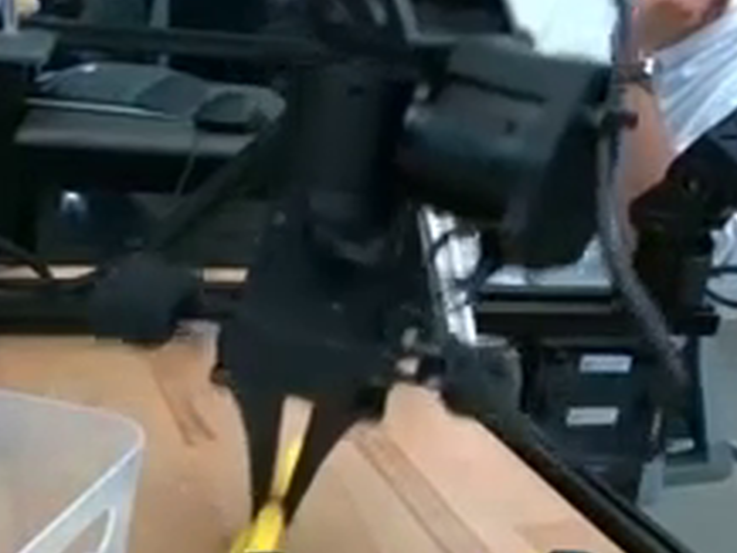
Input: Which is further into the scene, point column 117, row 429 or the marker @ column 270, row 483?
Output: marker @ column 270, row 483
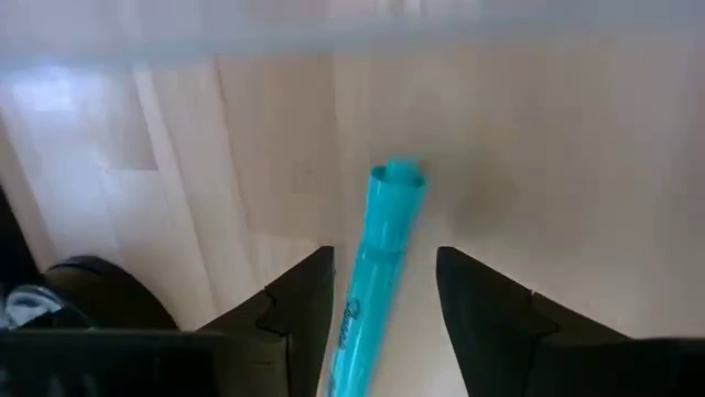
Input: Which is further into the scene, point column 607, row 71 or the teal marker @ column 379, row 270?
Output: teal marker @ column 379, row 270
